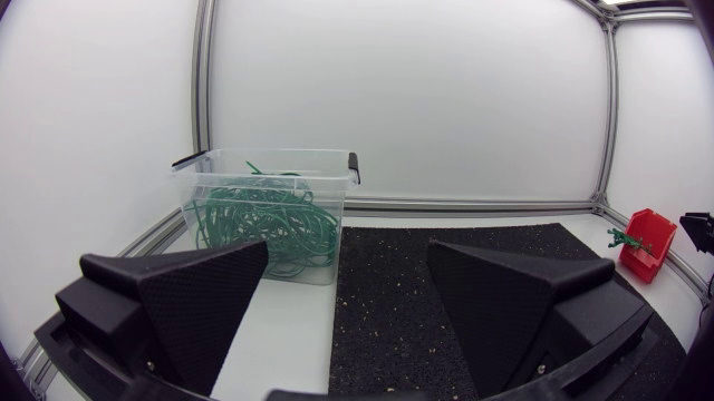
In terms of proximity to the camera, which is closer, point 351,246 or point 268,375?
point 268,375

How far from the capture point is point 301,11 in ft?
1.661

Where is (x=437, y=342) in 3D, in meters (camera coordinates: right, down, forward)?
(0.107, 0.188, 0.239)

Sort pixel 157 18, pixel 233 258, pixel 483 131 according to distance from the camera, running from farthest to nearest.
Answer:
1. pixel 483 131
2. pixel 157 18
3. pixel 233 258

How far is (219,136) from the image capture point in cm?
60.3

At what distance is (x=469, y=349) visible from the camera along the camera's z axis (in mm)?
66

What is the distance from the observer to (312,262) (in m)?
0.345

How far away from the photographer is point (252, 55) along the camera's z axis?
541 mm

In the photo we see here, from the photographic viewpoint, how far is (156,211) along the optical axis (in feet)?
1.385

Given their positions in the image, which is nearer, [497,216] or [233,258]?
[233,258]

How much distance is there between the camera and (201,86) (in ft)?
1.705

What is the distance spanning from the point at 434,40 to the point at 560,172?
588mm

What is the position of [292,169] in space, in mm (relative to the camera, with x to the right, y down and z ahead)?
(-100, -22, 464)

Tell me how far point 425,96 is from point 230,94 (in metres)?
0.487

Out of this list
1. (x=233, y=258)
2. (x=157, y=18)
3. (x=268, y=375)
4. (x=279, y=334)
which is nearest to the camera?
(x=233, y=258)

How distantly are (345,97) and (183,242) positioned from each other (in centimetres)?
48.4

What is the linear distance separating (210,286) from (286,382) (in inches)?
8.78

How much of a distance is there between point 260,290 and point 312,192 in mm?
180

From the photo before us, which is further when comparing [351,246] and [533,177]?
[533,177]

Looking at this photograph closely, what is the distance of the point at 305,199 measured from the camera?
11.91 inches

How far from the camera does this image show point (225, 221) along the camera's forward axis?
0.326 meters

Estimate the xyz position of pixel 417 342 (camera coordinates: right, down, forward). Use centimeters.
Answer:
(8.3, 18.7, 24.3)

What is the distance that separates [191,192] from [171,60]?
1.134 feet
